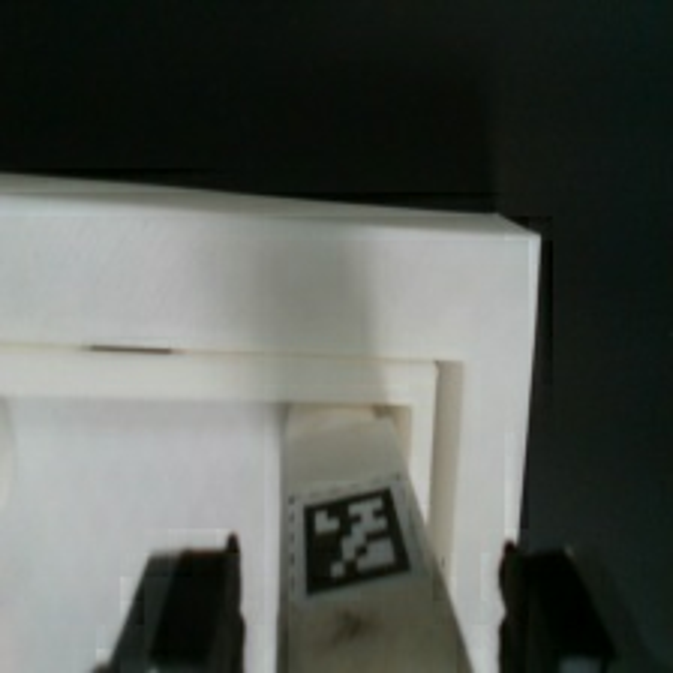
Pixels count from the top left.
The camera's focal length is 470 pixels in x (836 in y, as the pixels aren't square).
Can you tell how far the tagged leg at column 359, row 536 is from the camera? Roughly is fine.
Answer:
around 0.10 metres
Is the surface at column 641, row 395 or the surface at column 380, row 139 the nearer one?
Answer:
the surface at column 380, row 139
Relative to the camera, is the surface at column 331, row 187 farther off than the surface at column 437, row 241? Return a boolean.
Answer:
true
